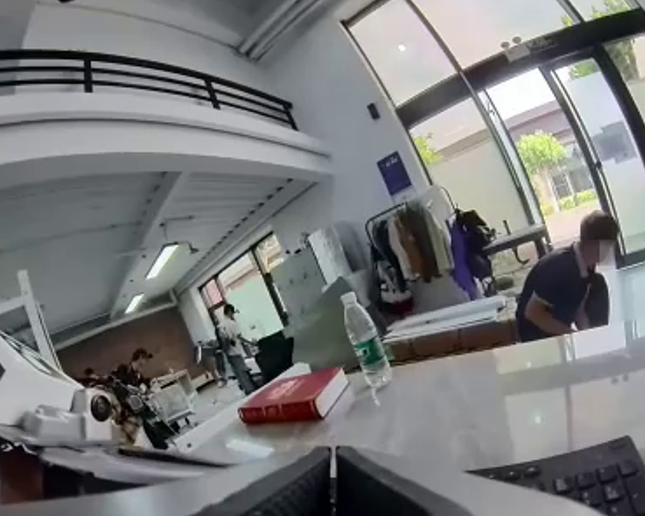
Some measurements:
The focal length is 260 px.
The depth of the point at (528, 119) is 248.6 centimeters.
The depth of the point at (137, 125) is 182.4 centimeters.
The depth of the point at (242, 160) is 254.1 centimeters.
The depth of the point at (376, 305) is 310.6 centimeters.
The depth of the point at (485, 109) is 273.1 centimeters.
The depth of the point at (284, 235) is 424.4 centimeters.
